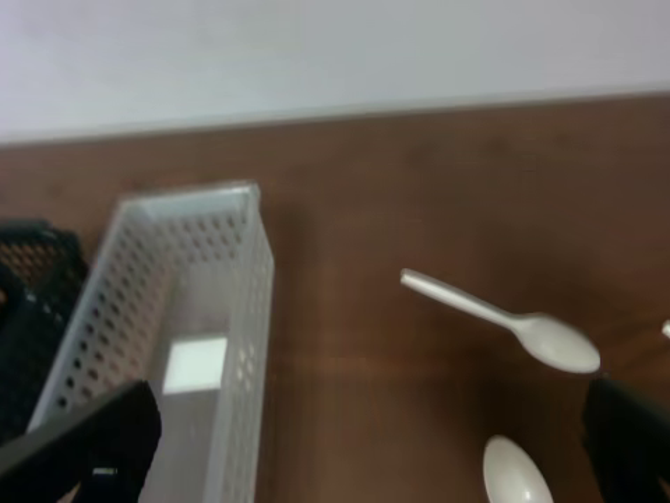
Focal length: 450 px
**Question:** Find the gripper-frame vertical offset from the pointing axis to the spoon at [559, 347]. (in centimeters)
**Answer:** down 14.0

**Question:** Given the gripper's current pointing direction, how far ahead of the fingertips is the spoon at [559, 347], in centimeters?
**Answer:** 21.2

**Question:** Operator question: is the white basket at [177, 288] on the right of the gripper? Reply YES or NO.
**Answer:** NO

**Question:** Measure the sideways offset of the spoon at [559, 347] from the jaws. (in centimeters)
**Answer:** right 14.9

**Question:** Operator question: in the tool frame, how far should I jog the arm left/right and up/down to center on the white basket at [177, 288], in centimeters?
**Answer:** left 17.5, then down 13.9

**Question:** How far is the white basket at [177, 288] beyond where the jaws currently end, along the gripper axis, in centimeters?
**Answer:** 30.0

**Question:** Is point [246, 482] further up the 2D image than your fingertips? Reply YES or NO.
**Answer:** NO

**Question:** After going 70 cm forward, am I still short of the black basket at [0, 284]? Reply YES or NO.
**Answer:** NO

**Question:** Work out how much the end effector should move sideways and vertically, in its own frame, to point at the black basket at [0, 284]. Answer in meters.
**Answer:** left 0.326, then down 0.124

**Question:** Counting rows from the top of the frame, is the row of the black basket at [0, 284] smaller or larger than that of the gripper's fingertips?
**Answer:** smaller

